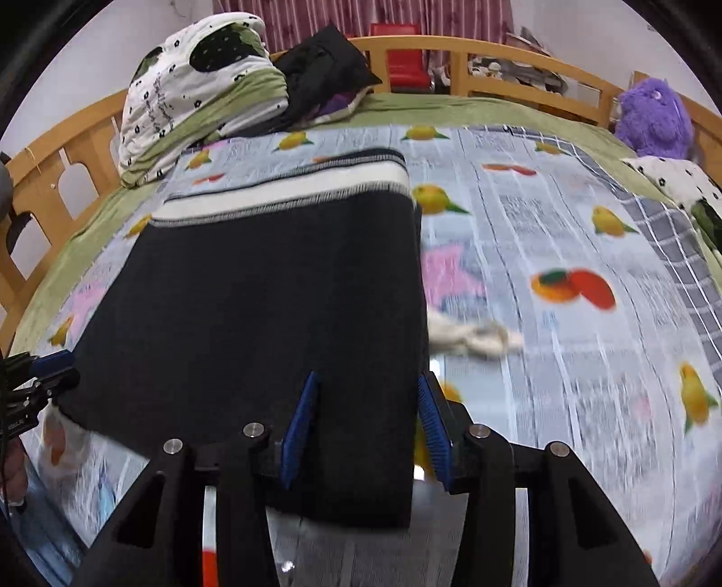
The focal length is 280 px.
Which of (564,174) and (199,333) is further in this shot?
(564,174)

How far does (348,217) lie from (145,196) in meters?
0.686

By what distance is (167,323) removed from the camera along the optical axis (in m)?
0.165

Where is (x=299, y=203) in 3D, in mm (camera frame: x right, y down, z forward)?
(-51, -77, 195)

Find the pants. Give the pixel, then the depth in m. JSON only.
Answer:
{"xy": [271, 316], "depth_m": 0.150}

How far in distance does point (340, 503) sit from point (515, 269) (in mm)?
209

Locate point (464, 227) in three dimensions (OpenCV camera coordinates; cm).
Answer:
(9.4, -7.7, 25.1)

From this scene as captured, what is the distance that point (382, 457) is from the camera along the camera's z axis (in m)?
0.102

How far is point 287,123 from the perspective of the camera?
1.746 ft

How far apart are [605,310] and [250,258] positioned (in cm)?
27.7

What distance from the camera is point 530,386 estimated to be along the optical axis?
5.63 inches

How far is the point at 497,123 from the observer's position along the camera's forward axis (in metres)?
0.535

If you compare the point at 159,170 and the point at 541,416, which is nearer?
the point at 541,416

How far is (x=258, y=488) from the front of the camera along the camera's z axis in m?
0.054

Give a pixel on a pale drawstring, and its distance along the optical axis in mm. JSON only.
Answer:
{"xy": [474, 339], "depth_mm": 168}

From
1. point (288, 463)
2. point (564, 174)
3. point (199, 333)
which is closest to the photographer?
point (288, 463)

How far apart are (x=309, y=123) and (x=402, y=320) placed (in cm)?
65.4

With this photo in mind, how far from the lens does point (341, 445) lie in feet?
0.346

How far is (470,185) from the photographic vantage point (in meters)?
0.302
